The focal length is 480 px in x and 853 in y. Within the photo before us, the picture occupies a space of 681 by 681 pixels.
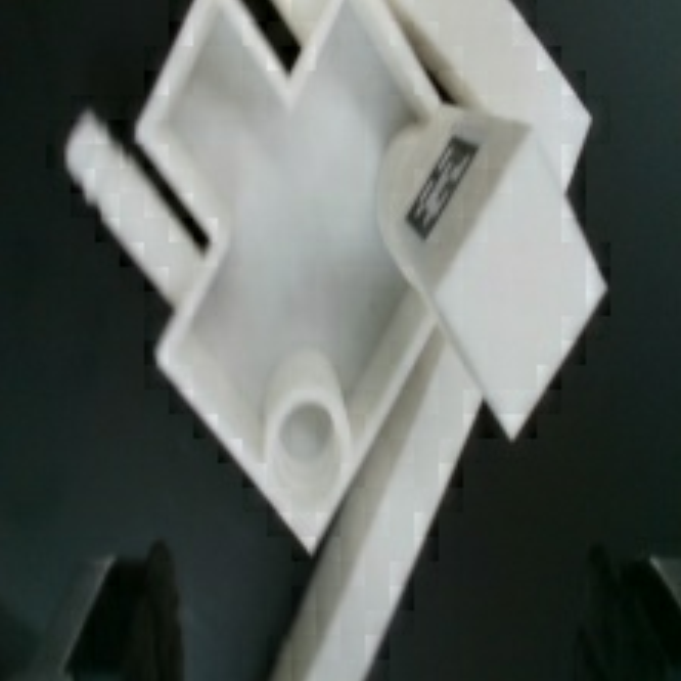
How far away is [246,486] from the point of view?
206 mm

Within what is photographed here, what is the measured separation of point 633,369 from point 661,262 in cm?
3.0

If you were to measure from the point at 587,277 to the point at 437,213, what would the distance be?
37 mm

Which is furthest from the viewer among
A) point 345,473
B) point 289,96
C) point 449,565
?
point 449,565

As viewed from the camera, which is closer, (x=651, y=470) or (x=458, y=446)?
(x=458, y=446)

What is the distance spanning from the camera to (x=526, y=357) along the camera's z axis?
11.6 cm

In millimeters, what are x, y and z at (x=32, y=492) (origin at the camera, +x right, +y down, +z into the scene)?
(-121, 33, 192)

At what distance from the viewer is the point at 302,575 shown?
0.218 metres

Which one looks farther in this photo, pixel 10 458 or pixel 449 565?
pixel 449 565

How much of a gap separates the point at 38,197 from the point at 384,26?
0.417 feet

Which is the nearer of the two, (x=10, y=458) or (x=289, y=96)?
(x=289, y=96)

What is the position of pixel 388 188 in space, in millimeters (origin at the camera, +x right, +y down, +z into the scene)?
(17, -31, 174)

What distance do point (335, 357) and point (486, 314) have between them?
9.4 cm

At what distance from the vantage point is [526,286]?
113mm

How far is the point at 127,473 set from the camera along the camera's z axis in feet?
0.646

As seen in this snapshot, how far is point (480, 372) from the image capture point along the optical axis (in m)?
0.115

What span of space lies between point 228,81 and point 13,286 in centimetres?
8.9

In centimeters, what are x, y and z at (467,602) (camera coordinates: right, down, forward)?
(6.1, 7.1, 23.3)

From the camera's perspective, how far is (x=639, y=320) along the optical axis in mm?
221

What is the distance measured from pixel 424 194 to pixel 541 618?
161 millimetres

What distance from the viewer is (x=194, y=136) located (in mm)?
178

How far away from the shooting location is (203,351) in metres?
0.190

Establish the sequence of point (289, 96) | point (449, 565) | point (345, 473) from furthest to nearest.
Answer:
point (449, 565) > point (345, 473) > point (289, 96)
